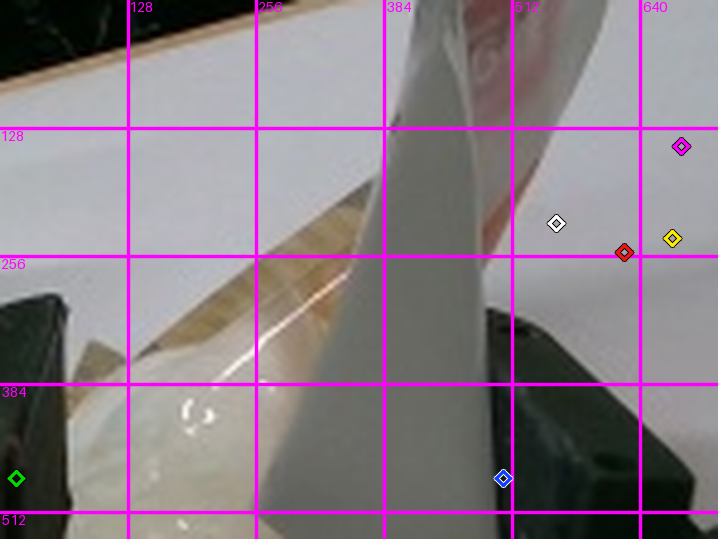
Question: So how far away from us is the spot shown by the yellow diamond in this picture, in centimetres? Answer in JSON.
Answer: {"answer_cm": 26.7}

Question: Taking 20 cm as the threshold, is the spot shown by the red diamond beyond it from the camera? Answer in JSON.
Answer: {"answer": true}

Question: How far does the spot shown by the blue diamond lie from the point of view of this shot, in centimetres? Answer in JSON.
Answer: {"answer_cm": 9.0}

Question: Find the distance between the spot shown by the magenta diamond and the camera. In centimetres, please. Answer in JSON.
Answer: {"answer_cm": 29.6}

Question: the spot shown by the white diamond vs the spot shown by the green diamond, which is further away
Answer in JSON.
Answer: {"answer": "spot shown by the white diamond"}

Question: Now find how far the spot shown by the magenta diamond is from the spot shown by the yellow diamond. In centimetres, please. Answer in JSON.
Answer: {"answer_cm": 3.9}

